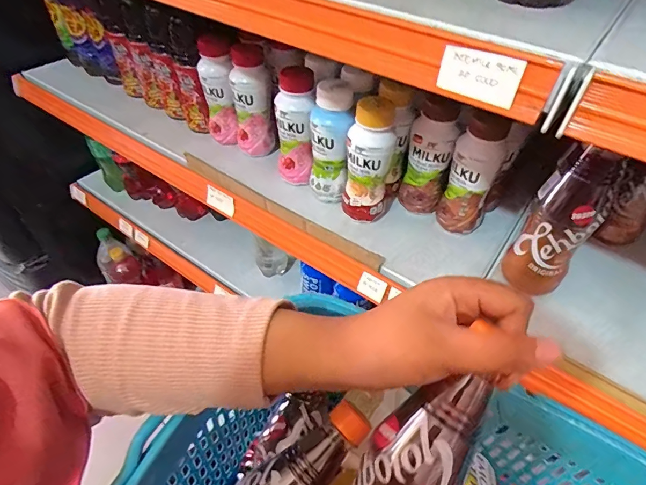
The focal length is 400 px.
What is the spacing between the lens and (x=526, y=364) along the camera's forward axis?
0.663 feet

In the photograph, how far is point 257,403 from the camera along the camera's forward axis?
27.1 cm

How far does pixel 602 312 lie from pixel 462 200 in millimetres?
180

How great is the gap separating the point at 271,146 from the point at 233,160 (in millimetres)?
70

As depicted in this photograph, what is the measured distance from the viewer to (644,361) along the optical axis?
0.372 metres

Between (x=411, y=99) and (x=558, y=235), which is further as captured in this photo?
(x=411, y=99)

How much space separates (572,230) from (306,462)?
294mm

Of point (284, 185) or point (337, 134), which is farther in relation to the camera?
point (284, 185)

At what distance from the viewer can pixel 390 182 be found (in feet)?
1.669

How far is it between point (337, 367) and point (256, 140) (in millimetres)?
414

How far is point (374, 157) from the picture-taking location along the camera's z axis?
42.0cm

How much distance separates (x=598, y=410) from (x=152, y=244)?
783mm

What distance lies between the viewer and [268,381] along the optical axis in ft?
0.839

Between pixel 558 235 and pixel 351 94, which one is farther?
pixel 351 94

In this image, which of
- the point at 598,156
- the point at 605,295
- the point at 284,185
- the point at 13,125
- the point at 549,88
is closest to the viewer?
the point at 549,88

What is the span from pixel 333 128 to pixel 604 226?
0.335 m

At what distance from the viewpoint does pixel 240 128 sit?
559 mm

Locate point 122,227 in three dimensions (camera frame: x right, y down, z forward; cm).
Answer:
(-43.2, -3.1, 87.2)

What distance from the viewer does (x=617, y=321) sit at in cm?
40.0

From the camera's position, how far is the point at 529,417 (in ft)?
1.070

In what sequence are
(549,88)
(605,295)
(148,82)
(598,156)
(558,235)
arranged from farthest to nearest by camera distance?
(148,82) > (605,295) > (558,235) > (598,156) > (549,88)

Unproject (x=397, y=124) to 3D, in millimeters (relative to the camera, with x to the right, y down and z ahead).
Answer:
(83, -131, 444)

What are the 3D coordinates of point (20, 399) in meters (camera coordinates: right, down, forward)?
(-0.177, 0.092, 0.237)
